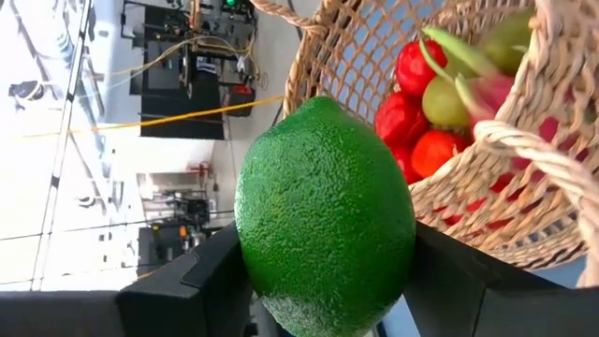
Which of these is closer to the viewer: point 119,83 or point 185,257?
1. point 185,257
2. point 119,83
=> 1
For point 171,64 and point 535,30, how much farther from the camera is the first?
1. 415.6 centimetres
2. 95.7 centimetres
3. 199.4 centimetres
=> 1
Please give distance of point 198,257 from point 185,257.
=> 0.3 centimetres
